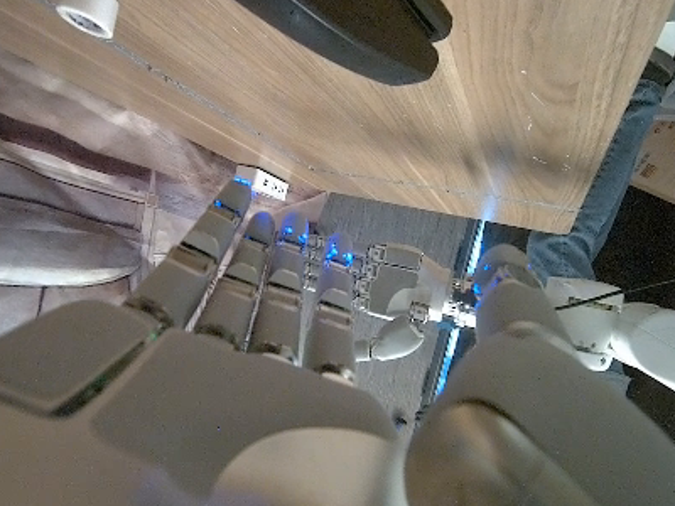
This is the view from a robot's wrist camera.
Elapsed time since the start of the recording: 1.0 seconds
Query: The point at x=178, y=102 closer than the point at x=658, y=269? (Y/N)
Result: Y.
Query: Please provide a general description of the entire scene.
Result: A grey robotic hand with several jointed fingers occupies the foreground, and blue light is visible on its fingertips. Beyond it are a wood-grained surface with a dark object on it, another robotic hand, and a strip of bluish light. Blue denim fabric, apparently clothing, is visible towards the right side.
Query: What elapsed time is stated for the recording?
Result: The stated elapsed time is 1.0 seconds.
Query: What's the z-distance of the point seen at x=86, y=2 from the camera?
Result: Relative to the camera, the point seen at x=86, y=2 sits at a depth of 29 centimetres.
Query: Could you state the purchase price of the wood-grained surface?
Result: The price cannot be determined from the photo.
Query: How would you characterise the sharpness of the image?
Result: Somewhat soft and grainy.
Query: Straight-line distance, the point seen at x=86, y=2 to the point at x=341, y=71?
Result: As the crow flies, the point seen at x=86, y=2 to the point at x=341, y=71 is 21 centimetres.
